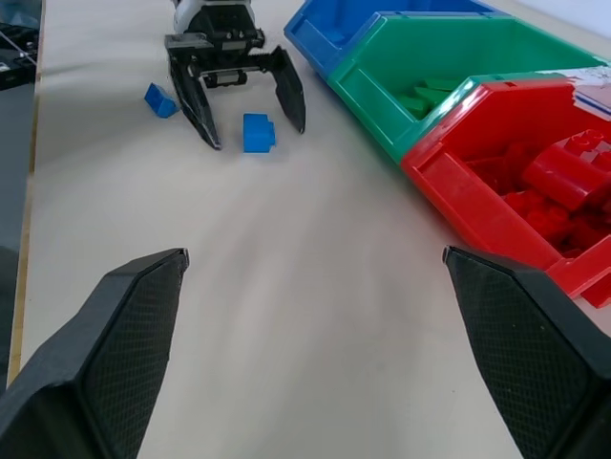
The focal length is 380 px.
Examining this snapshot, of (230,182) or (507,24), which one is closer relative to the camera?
(230,182)

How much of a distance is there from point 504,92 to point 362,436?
0.20 meters

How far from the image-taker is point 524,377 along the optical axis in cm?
7.0

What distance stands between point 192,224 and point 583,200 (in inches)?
8.35

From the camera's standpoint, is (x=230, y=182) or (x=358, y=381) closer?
(x=358, y=381)

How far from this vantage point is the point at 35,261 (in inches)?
7.60

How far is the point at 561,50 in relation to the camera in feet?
0.97

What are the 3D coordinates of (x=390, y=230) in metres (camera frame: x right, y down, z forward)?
(0.056, 0.001, 0.233)

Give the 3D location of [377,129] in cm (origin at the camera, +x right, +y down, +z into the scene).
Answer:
(5.4, -6.9, 26.4)

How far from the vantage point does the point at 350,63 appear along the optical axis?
0.975 feet

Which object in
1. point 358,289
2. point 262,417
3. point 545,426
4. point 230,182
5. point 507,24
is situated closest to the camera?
point 545,426

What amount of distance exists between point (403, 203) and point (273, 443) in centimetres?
16.7

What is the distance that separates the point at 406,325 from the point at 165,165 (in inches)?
7.35

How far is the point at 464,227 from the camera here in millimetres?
208

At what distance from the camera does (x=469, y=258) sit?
0.09 m

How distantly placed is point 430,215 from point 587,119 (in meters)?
0.13

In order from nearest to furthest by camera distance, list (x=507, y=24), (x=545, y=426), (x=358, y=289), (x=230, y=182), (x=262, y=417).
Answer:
(x=545, y=426)
(x=262, y=417)
(x=358, y=289)
(x=230, y=182)
(x=507, y=24)

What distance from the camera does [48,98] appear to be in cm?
30.0

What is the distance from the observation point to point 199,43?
27.8 cm

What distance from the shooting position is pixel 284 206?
0.24 metres

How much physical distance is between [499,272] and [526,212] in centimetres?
15.0

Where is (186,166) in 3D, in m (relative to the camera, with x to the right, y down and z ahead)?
(-0.079, -0.043, 0.262)
